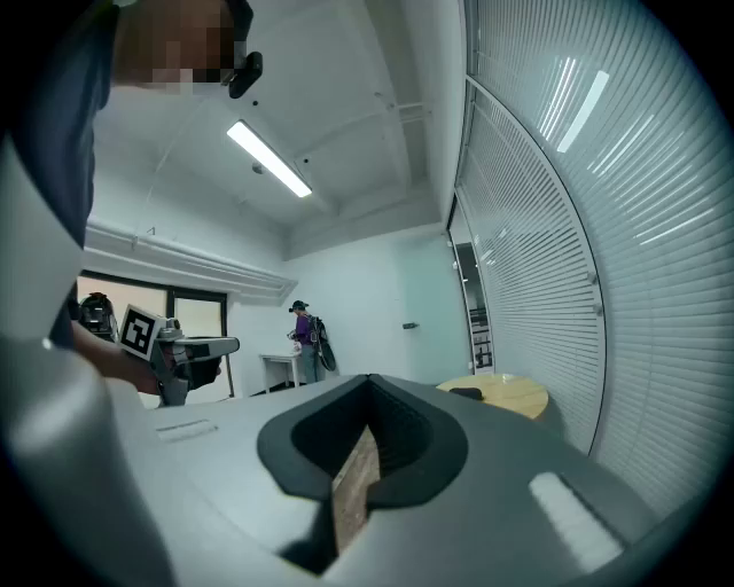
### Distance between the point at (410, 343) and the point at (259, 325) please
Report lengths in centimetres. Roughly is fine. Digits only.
258

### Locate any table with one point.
(509, 399)

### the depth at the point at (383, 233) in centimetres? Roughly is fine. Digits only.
279

